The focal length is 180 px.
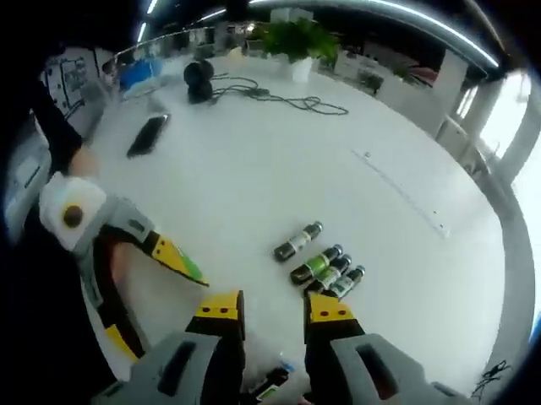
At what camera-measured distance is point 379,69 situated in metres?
2.124

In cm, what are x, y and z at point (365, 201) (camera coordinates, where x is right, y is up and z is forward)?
(13.9, 1.1, 27.0)

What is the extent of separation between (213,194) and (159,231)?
95 mm

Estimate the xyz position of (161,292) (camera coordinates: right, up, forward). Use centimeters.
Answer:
(-13.8, -9.8, 15.5)

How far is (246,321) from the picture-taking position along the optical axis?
0.510ft

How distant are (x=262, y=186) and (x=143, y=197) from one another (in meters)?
0.197

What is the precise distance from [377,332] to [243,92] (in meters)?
0.664

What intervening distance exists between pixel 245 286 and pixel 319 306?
0.371 ft

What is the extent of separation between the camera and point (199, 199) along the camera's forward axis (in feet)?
0.771

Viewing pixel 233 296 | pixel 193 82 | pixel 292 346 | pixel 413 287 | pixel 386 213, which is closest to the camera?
pixel 233 296

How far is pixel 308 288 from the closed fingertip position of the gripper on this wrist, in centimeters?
5.7

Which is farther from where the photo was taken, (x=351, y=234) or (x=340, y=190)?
(x=340, y=190)

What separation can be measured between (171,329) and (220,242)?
124 mm

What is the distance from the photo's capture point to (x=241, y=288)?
17.6 centimetres

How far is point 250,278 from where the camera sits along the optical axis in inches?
7.23

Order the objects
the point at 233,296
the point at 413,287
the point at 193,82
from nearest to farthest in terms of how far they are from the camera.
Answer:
1. the point at 233,296
2. the point at 413,287
3. the point at 193,82

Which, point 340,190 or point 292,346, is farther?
point 340,190

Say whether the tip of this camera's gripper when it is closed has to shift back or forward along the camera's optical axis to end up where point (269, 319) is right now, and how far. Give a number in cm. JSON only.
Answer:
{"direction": "forward", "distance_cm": 3.2}

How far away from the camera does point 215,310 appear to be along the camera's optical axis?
77mm

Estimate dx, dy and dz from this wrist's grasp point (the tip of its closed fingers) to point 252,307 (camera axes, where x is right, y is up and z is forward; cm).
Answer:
(-4.1, -5.0, 3.8)

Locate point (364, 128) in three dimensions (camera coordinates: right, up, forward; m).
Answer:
(0.239, 0.225, 0.433)

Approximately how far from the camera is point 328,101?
0.517 m

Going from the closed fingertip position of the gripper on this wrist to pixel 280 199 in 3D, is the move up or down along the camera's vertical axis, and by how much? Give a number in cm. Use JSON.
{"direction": "up", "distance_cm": 6.7}

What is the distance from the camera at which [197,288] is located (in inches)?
6.57

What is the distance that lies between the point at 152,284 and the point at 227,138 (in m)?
0.288

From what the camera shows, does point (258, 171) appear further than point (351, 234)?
Yes

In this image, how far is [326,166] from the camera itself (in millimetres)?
306
